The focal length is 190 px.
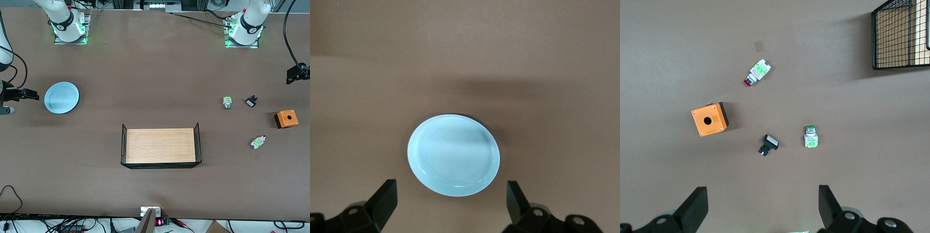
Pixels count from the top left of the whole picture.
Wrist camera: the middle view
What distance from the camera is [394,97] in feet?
1.199

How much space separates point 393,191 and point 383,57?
27.8 cm

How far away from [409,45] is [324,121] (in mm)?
256

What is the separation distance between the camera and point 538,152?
36.5 cm

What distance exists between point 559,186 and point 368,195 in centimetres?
43.7

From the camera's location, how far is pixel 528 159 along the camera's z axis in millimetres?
372

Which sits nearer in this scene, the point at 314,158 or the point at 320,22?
the point at 320,22

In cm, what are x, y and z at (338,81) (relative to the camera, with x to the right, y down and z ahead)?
(-25.4, -7.2, 36.8)

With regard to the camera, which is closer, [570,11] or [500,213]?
[570,11]

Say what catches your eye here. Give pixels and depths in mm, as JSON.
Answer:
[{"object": "pale blue plate", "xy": [453, 155], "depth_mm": 387}]

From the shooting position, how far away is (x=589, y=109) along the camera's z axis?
0.328 metres

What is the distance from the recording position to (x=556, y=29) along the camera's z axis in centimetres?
29.6

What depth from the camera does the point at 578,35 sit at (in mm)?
295

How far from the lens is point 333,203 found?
1.555 ft

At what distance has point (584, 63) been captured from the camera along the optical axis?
30.6 centimetres

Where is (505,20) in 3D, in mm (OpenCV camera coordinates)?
(63, -156, 301)

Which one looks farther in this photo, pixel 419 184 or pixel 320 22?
pixel 419 184

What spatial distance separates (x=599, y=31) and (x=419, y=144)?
37.2cm
